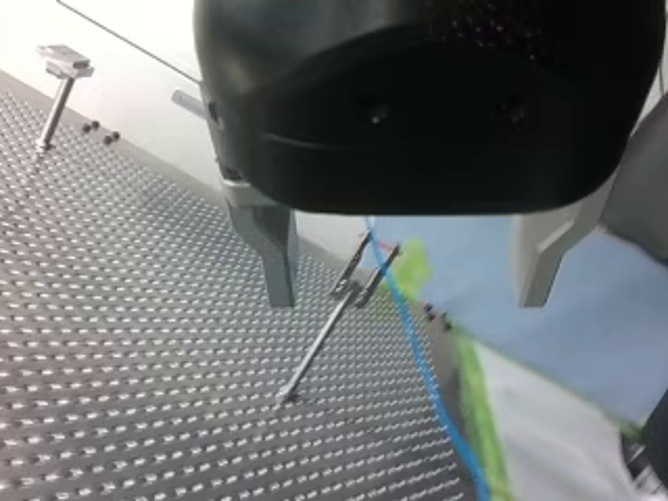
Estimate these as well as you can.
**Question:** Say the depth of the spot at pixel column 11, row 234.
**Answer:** It's about 548 millimeters away.

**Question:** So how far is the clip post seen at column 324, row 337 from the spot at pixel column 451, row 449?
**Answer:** They're about 191 millimeters apart.

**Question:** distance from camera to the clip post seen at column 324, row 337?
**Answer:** Estimated at 529 millimeters.

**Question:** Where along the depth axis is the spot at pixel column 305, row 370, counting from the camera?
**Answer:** The depth is 541 millimeters.

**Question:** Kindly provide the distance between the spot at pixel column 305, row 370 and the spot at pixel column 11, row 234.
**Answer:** Looks like 273 millimeters.

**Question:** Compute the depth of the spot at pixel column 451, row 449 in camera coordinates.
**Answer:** That's 609 millimeters.

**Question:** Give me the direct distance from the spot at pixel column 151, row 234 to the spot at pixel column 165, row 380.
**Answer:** The distance is about 238 millimeters.

